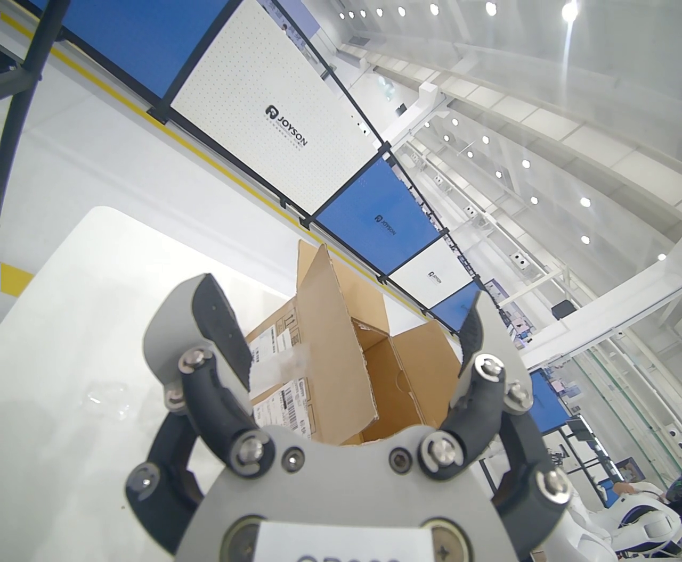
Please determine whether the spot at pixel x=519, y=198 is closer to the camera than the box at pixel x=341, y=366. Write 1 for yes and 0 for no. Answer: 0
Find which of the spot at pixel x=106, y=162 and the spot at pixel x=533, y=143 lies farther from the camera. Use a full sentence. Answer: From the camera's viewpoint, the farther of the spot at pixel x=106, y=162 and the spot at pixel x=533, y=143 is the spot at pixel x=533, y=143.
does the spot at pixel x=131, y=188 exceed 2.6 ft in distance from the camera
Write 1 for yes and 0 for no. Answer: 1
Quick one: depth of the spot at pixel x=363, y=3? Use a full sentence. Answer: The picture puts the spot at pixel x=363, y=3 at a depth of 24.0 ft.
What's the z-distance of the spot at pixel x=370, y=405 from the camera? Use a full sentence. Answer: The scene depth at the spot at pixel x=370, y=405 is 0.7 ft.
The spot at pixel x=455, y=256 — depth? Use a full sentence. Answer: From where the picture was taken, the spot at pixel x=455, y=256 is about 12.5 ft away.
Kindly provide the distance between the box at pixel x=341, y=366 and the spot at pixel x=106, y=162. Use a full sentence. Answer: As the crow flies, the box at pixel x=341, y=366 to the spot at pixel x=106, y=162 is 5.8 ft.
